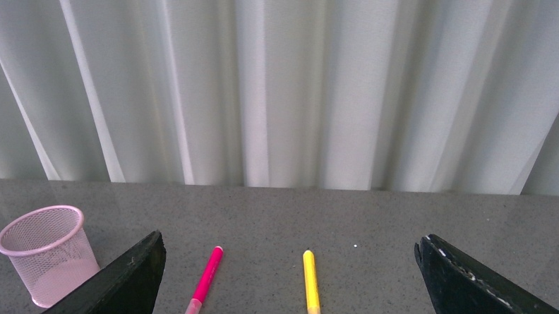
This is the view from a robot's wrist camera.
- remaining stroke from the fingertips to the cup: 7.7 inches
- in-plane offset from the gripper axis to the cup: 9.7 inches to the left and 8.4 inches down
